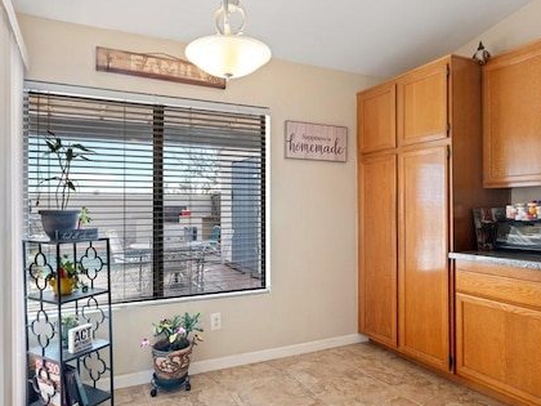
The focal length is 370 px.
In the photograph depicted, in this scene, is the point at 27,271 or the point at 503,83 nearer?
the point at 27,271

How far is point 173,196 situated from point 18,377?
1465mm

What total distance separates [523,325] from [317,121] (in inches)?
82.0

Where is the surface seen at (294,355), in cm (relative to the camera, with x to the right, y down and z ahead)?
(19, 129, 317)

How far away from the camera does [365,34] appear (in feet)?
9.96

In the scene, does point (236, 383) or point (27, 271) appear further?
point (236, 383)

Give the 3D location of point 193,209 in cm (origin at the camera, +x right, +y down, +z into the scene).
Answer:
(-60, 5, 285)

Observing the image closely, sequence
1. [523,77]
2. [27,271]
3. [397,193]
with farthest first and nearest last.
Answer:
[397,193]
[523,77]
[27,271]

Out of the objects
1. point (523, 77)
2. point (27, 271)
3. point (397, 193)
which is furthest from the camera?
point (397, 193)

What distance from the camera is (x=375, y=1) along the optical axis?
271 cm

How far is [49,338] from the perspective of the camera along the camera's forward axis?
2318 millimetres

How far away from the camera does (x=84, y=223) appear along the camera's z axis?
7.29 ft

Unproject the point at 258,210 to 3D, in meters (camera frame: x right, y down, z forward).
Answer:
(-0.11, 0.07, 3.12)

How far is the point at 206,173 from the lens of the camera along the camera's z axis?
2912 mm

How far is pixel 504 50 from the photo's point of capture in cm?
301

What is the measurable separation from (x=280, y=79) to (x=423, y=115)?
1.17 m

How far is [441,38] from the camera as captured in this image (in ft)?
10.4

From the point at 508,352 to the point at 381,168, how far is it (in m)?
1.60

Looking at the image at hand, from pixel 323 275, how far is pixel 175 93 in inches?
77.2

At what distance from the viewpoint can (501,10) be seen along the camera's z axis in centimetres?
292

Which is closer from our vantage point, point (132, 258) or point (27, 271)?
point (27, 271)

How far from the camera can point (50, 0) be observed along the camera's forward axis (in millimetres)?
2255

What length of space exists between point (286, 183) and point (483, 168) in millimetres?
1471
